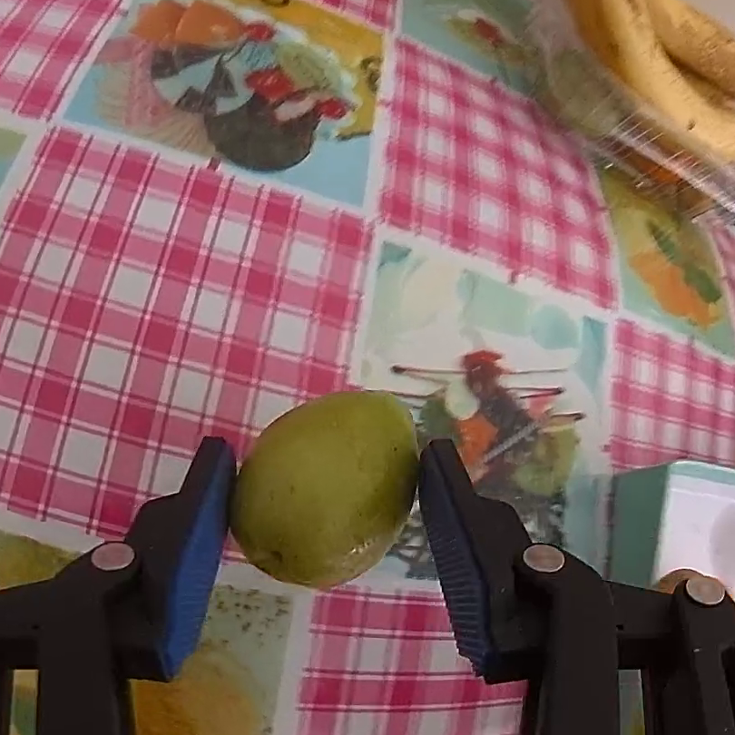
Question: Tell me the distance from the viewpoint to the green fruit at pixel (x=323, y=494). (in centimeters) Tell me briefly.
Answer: The depth of the green fruit at pixel (x=323, y=494) is 10.2 centimeters.

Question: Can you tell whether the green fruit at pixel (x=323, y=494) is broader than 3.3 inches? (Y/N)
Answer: N.

